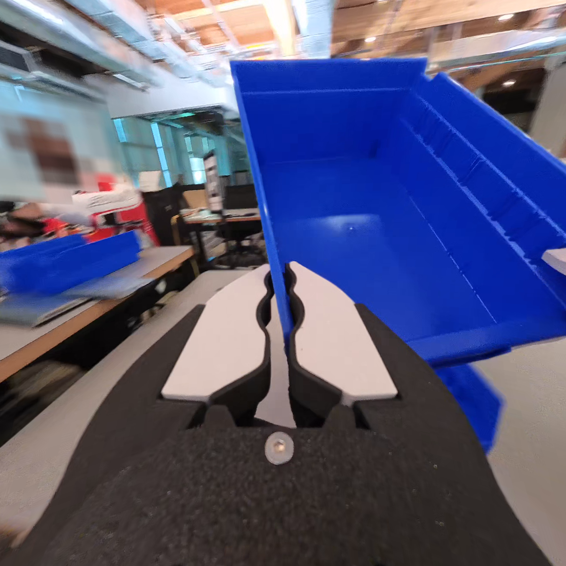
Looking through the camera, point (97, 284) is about 0.598 m away.
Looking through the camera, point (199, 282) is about 0.859 m away.
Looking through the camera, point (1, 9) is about 2.336 m away.
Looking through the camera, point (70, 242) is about 0.784 m away.
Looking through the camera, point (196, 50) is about 3.912 m away.
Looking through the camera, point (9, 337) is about 0.430 m away.
